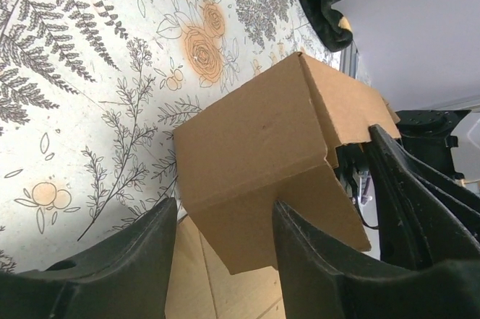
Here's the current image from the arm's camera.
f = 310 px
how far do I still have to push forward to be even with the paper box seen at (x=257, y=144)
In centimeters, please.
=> The fingertips would draw level with the paper box seen at (x=257, y=144) after a forward move of 2.2 cm.
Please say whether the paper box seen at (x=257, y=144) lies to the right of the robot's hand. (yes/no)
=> yes
